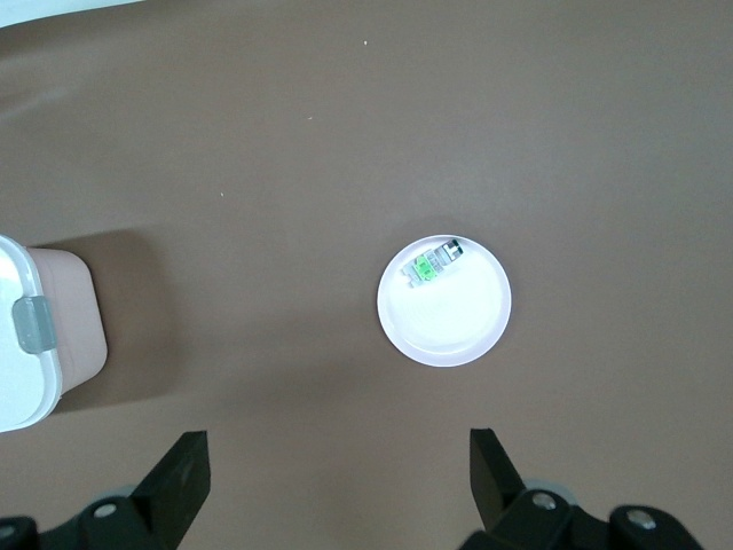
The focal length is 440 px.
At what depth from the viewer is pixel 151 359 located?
2.185 ft

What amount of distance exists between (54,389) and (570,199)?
0.703 meters

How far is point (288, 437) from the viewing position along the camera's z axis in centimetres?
66.1

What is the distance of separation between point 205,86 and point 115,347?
0.411 meters

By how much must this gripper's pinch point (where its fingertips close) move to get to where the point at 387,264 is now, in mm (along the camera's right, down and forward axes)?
(37, -78, 470)

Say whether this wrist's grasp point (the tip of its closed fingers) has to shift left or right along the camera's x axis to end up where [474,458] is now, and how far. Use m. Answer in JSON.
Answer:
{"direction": "right", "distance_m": 0.045}

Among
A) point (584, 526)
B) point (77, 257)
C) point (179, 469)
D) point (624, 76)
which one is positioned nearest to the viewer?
point (584, 526)

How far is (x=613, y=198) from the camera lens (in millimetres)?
606

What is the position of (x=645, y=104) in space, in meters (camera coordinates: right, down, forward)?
(0.374, -0.233, 0.594)

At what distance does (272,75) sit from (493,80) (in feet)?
1.012

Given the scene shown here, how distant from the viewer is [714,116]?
0.589 meters

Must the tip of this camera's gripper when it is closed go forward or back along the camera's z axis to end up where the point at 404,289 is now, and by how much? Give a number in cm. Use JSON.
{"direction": "forward", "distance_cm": 46.8}

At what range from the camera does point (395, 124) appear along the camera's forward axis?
2.027ft

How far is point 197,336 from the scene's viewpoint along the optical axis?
2.162 ft

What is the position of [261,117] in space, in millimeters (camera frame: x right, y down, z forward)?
(-153, -227, 629)

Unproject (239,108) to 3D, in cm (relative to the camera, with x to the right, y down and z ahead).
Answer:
(-18.4, -24.1, 63.0)

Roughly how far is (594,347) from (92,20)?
861 millimetres

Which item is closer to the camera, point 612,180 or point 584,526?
point 584,526

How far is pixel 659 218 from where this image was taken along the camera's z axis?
1.980 ft

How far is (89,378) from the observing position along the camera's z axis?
67.4 cm

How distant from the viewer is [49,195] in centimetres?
65.8

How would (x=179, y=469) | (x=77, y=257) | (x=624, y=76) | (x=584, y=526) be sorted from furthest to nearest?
(x=77, y=257) → (x=624, y=76) → (x=179, y=469) → (x=584, y=526)

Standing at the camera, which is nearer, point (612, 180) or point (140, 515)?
point (140, 515)

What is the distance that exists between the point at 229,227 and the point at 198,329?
0.159m

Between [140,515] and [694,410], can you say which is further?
[694,410]

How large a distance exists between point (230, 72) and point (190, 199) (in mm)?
190

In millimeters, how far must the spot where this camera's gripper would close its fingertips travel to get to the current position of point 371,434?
519
